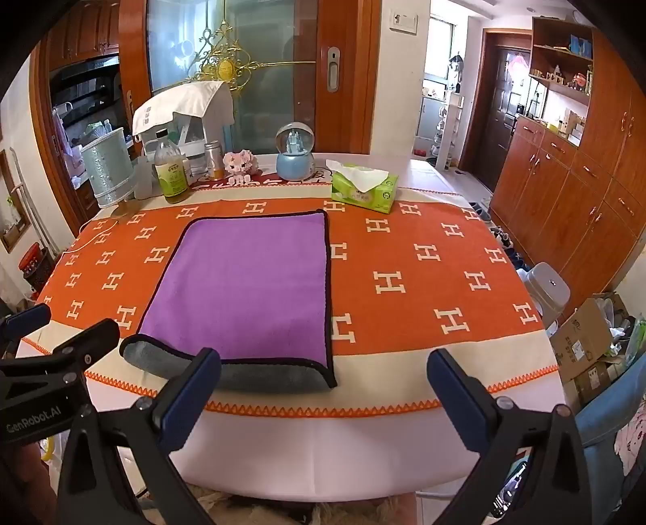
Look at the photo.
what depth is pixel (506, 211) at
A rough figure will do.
Estimated at 1.7 metres.
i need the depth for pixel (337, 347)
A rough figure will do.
That's 0.3 metres.
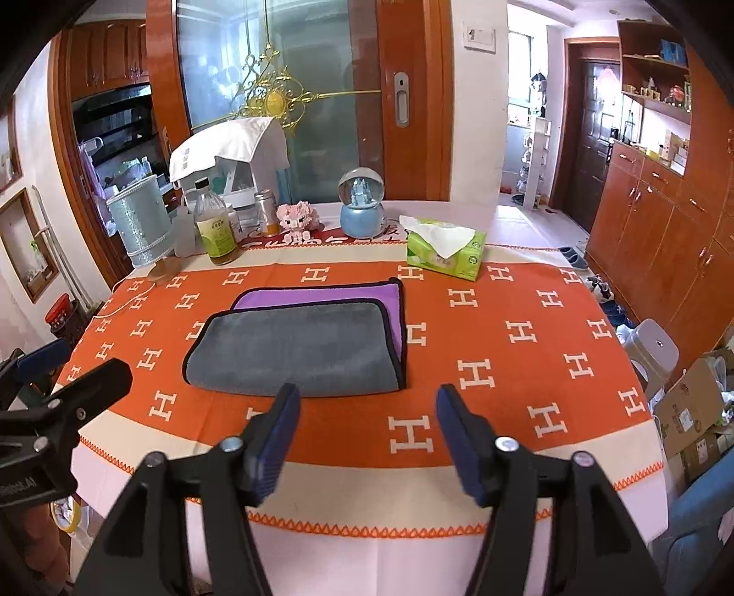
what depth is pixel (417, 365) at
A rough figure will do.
Estimated at 0.4 metres.
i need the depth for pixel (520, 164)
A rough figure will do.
That's 2.6 metres.
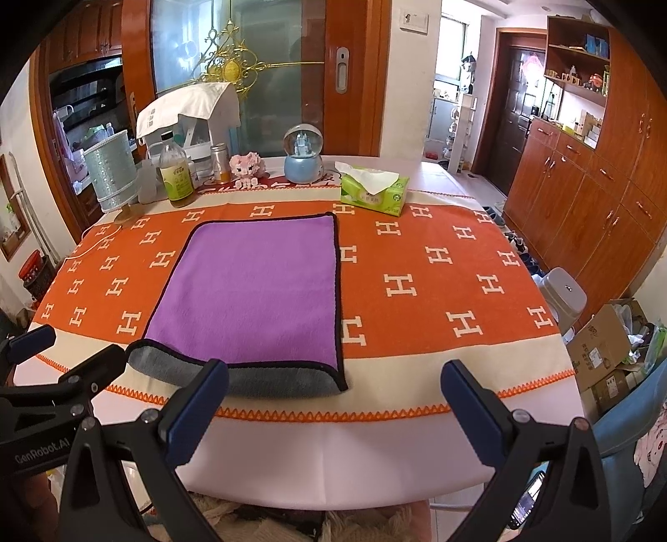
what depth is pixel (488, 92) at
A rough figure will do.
Estimated at 2.0 metres.
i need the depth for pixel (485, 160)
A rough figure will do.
That's 2.6 metres.
